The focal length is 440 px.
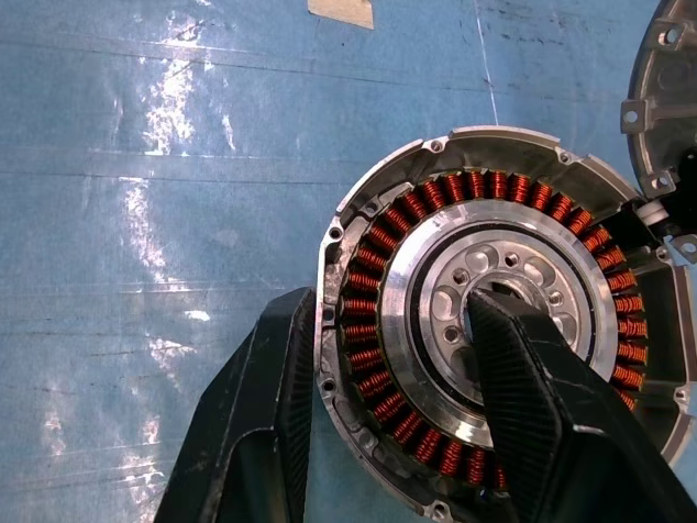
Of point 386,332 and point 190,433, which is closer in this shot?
point 190,433

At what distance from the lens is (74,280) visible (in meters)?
0.11

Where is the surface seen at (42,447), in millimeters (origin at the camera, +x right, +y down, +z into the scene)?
(-72, 44, 99)

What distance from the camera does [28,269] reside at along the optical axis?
0.355 feet

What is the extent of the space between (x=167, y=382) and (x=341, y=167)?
0.08 m

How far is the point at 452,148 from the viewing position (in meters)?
0.11

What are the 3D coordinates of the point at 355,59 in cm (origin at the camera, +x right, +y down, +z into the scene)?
(0.3, -7.2, 15.4)

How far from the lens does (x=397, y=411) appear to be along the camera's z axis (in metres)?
0.10

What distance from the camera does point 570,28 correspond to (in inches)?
7.59

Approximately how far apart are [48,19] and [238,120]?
62 millimetres

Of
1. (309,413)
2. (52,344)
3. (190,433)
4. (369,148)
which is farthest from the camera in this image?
(369,148)

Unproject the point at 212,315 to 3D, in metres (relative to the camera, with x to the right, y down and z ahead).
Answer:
(-0.037, 0.015, 0.117)

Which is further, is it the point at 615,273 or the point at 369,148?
the point at 369,148

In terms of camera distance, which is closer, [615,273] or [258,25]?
[615,273]

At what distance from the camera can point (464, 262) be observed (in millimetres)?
106

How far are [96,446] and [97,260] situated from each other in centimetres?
4.6

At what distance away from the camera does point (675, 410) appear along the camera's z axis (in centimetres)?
10.5

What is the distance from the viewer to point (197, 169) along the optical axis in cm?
12.7

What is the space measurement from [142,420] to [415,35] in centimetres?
15.9

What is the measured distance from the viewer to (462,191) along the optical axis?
0.367ft

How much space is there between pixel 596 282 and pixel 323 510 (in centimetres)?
9.0

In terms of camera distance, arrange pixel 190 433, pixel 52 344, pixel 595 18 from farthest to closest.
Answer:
pixel 595 18
pixel 52 344
pixel 190 433

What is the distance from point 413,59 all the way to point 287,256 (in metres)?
0.09
